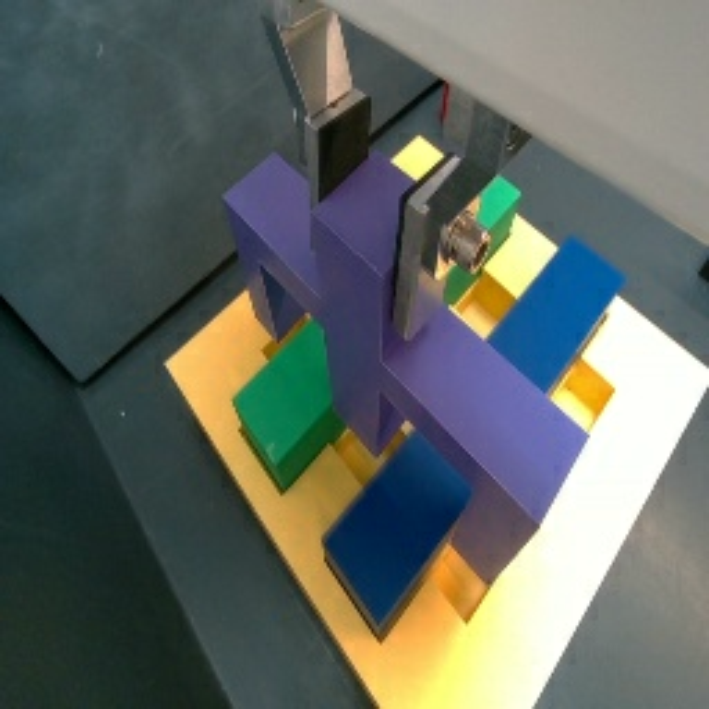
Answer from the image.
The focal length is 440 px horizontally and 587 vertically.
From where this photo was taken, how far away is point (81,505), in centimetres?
24.2 centimetres
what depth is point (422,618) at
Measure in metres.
0.203 metres
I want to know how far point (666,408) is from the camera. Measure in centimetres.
24.1 centimetres
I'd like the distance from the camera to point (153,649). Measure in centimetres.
21.7 centimetres
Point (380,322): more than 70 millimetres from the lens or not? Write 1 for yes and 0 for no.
1
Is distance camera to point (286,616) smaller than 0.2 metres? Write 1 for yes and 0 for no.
0
